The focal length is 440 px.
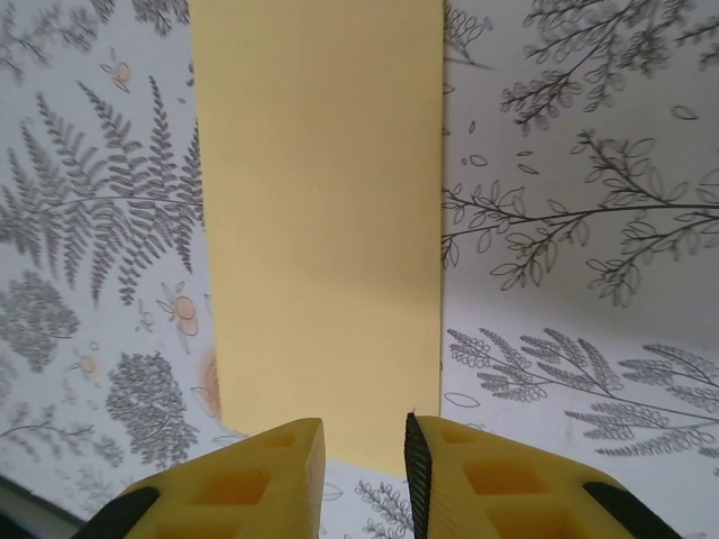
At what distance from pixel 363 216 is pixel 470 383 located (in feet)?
0.21

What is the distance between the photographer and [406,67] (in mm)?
131

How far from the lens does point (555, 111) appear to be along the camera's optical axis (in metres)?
0.12

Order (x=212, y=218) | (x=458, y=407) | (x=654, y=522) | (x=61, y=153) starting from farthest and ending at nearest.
1. (x=61, y=153)
2. (x=212, y=218)
3. (x=458, y=407)
4. (x=654, y=522)

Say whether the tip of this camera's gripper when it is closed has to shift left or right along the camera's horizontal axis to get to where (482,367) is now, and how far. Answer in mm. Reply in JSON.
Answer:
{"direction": "right", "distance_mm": 37}

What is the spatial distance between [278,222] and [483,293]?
0.251ft

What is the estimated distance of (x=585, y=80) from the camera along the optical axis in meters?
0.11

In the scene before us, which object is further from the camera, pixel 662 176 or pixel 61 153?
pixel 61 153

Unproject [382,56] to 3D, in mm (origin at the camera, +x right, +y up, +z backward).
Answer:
(6, 65, -134)

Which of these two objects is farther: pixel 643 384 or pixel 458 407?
pixel 458 407

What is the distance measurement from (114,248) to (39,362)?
9.9 cm

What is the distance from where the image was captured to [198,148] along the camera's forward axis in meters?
0.17

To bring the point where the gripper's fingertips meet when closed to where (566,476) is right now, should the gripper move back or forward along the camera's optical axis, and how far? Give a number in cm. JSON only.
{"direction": "back", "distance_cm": 2.9}

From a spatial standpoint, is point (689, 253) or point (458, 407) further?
point (458, 407)

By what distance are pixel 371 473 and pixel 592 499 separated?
4.64 inches

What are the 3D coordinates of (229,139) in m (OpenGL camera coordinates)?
(-0.049, 0.048, -0.162)

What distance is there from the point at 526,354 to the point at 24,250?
0.25m

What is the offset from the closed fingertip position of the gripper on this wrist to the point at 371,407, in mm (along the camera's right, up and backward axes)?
(2, -14, -65)

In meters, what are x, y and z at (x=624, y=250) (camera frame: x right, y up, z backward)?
(0.070, 0.005, -0.117)

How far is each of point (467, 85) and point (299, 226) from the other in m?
0.07

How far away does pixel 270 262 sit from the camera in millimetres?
165

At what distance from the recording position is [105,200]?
19.6 cm

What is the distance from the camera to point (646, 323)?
0.12 meters

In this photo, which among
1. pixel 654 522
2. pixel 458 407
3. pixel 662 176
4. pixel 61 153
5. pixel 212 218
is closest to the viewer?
pixel 654 522

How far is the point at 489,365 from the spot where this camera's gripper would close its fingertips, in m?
0.06

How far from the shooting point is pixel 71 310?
0.723ft

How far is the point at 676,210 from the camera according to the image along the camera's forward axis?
110 mm
